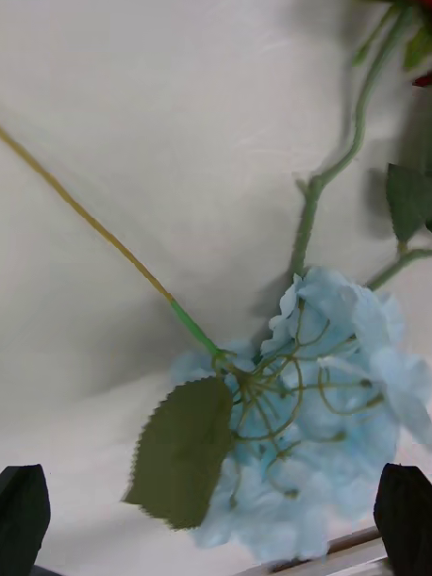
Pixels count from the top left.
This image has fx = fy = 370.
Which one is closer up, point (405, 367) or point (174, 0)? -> point (174, 0)
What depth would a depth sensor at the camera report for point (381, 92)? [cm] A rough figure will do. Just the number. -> 18
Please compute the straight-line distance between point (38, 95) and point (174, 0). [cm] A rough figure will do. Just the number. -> 6
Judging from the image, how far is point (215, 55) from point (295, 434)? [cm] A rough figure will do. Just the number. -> 19
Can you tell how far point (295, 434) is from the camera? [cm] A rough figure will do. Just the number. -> 20
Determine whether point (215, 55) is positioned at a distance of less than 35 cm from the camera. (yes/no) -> yes
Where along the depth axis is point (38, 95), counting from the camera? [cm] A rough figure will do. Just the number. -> 15
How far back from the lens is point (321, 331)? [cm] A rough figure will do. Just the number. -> 21
